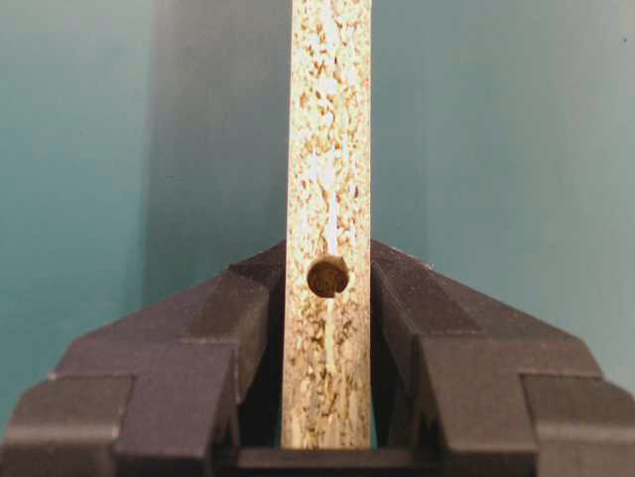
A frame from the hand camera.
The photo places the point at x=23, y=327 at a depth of 15.1 cm.
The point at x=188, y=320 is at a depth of 9.2 cm.
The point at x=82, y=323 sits 15.1 cm from the camera.
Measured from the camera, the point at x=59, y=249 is 15.4 cm away.
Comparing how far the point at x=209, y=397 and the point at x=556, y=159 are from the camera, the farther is the point at x=556, y=159.
